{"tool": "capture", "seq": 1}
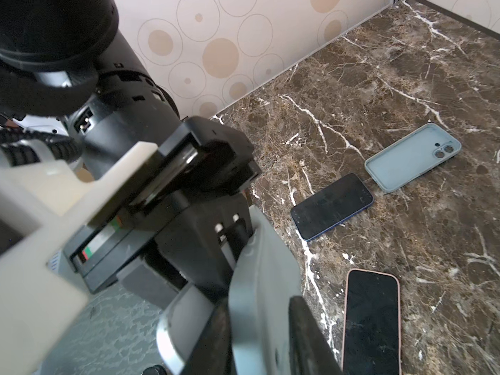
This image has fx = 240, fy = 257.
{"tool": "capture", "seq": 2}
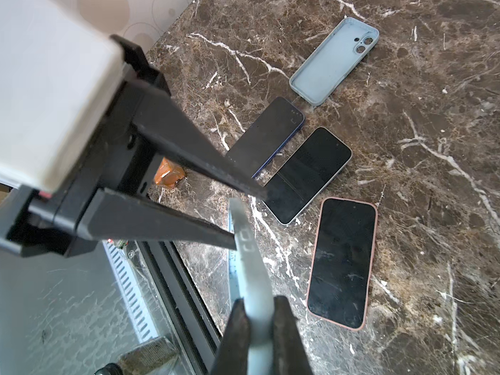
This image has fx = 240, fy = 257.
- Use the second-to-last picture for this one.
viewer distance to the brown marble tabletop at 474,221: 0.365 metres.
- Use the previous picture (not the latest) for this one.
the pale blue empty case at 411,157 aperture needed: 0.077 metres.
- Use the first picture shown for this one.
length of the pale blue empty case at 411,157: 0.158 metres.
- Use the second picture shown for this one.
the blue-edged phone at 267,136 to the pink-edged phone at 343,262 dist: 0.217 metres.
